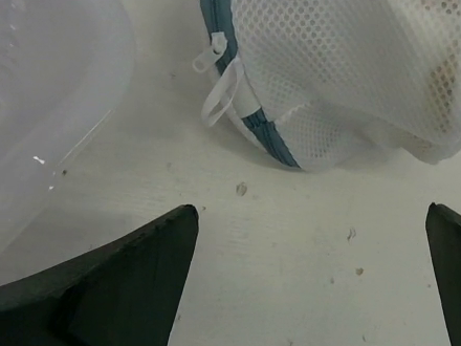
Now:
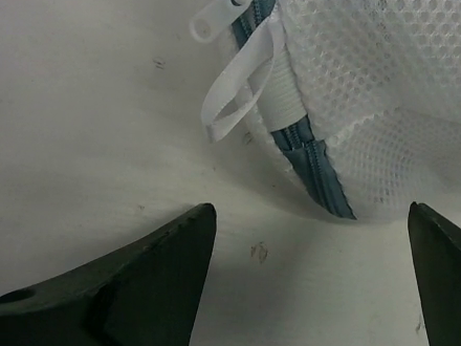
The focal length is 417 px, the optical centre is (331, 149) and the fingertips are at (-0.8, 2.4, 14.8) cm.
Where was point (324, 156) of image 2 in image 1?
[274, 130]
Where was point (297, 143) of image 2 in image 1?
[257, 123]
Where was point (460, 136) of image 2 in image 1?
[356, 115]
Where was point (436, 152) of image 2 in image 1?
[351, 124]
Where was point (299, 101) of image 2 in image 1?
[255, 100]
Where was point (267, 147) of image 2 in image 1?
[240, 126]
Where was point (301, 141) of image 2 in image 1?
[259, 122]
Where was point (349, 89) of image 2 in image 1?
[285, 92]
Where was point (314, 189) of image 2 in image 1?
[270, 150]
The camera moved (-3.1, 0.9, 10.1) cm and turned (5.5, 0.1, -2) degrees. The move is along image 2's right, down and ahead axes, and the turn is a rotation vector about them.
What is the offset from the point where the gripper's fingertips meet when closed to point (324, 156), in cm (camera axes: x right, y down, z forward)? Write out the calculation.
Same point in image 1: (274, 130)
Lens distortion: small
Without the rotation = (274, 130) rotated by (-5.5, -0.1, 2) degrees = (273, 168)
Disparity in x = 273 - 324 = -51 px
Pixels from centre = 273 - 331 = -58 px
Depth = (focal length × move right - pixels from centre × move ahead) / disparity = (417 × (-3.1) - (-58) × 10.1) / (-51) = (-1292.7 - (-585.8)) / (-51) = -706.9 / (-51) = 13.9 cm
Right of the camera = (x - centre x) × depth / focal length = (324 - 331) × 13.9 / 417 = -0.2 cm
Down from the camera = (y - centre y) × depth / focal length = (156 - 149) × 13.9 / 417 = 0.2 cm
Offset = (right, down, depth) - fingertips = (-0.2, 0.2, 13.9) - (-0.8, 2.4, 14.8) = (0.6, -2.2, -0.9) cm
Is that point where the fingertips would close? no
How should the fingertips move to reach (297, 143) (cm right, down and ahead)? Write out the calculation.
Same point in image 1: (257, 123)
Lens distortion: small
Without the rotation = (257, 123) rotated by (-5.5, -0.1, 2) degrees = (257, 160)
Disparity in x = 257 - 297 = -40 px
Pixels from centre = 257 - 331 = -74 px
Depth = (focal length × move right - pixels from centre × move ahead) / disparity = (417 × (-3.1) - (-74) × 10.1) / (-40) = (-1292.7 - (-747.4)) / (-40) = -545.3 / (-40) = 13.6 cm
Right of the camera = (x - centre x) × depth / focal length = (297 - 331) × 13.6 / 417 = -1.1 cm
Down from the camera = (y - centre y) × depth / focal length = (143 - 149) × 13.6 / 417 = -0.2 cm
Offset = (right, down, depth) - fingertips = (-1.1, -0.2, 13.6) - (-0.8, 2.4, 14.8) = (-0.3, -2.6, -1.2) cm
Is that point where the fingertips would close? no
